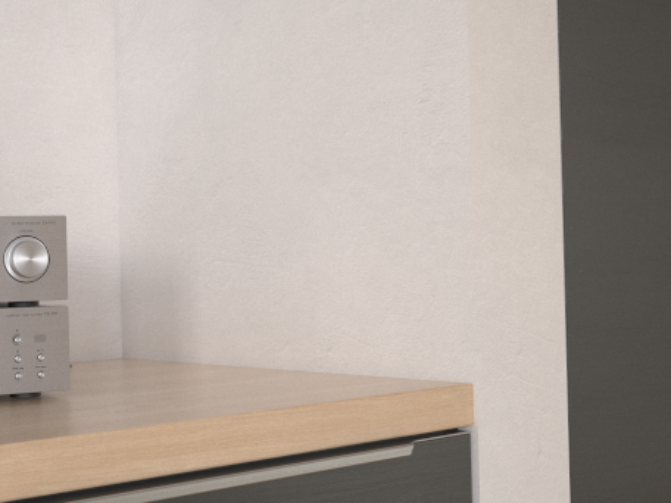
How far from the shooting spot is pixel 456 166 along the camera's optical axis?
51.7 inches

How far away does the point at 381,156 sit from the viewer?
139cm

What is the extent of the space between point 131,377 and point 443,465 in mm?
379

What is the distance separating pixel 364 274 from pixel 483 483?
26 centimetres

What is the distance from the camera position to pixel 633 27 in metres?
1.52

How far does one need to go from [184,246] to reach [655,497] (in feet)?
2.09

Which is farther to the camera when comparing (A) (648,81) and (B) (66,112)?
(B) (66,112)

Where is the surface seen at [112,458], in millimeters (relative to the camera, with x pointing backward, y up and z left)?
(-997, -159, 172)

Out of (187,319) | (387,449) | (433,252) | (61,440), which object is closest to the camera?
(61,440)

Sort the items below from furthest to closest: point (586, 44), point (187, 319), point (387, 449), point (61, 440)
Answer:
point (187, 319), point (586, 44), point (387, 449), point (61, 440)

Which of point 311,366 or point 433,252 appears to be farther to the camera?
point 311,366

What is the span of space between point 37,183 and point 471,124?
0.61m

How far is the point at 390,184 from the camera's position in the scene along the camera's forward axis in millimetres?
1378

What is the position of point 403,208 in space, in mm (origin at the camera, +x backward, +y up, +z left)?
(-1364, 45, -71)

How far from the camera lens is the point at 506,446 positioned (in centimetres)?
133

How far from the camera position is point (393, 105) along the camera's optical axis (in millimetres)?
1373

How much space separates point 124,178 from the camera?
5.63ft

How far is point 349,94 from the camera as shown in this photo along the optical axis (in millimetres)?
1419

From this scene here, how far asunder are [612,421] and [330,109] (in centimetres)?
47

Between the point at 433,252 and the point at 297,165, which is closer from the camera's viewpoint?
the point at 433,252

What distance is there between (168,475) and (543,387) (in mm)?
476

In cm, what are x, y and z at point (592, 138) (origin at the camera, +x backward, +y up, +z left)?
(-145, 12, -28)

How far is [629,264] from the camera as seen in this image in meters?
1.50
